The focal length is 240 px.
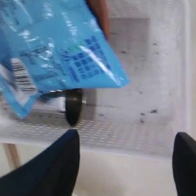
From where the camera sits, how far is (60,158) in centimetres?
9.1

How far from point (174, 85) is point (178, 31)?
64mm

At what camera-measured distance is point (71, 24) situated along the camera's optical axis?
0.649ft

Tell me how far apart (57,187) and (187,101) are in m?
0.23

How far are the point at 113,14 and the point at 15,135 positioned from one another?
0.18 metres

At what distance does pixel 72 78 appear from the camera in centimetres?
21.3

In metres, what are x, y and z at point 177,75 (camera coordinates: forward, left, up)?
(0.281, -0.095, 0.026)

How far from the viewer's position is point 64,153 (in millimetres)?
96

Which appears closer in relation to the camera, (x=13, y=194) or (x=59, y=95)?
(x=13, y=194)

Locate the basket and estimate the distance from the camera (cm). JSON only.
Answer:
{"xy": [181, 68], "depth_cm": 27.8}

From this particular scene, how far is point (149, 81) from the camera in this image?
0.29 m

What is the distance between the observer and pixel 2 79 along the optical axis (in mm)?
239

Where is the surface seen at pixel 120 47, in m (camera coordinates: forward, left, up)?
(0.296, -0.027, 0.063)

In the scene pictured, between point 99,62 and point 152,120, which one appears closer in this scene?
point 99,62

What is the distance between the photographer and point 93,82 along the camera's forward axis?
0.681 ft

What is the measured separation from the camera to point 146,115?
297mm

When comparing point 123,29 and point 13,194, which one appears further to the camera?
point 123,29

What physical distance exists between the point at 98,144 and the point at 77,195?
0.12 meters
